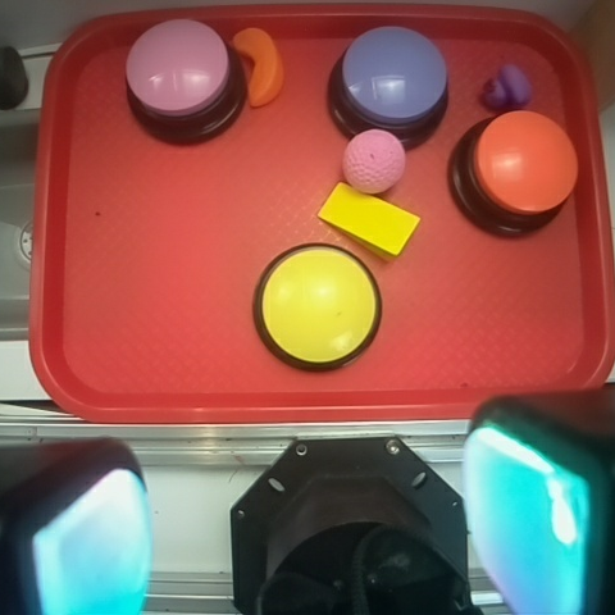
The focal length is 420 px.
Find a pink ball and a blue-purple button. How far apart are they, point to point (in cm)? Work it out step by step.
Pink ball: at (373, 162), depth: about 26.8 cm
Blue-purple button: at (395, 74), depth: about 27.5 cm
Offset in the image plane: about 6.4 cm
Depth offset = 27.5 - 26.8 = 0.7 cm
Total distance = sqrt(offset in the image plane^2 + depth offset^2) = sqrt(6.4^2 + 0.7^2) = 6.4 cm
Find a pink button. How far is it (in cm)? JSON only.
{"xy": [178, 67], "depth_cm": 27.7}
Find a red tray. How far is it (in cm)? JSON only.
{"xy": [63, 320], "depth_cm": 29.3}
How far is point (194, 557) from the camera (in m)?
0.28
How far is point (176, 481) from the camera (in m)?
0.28
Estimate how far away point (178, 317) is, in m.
0.29
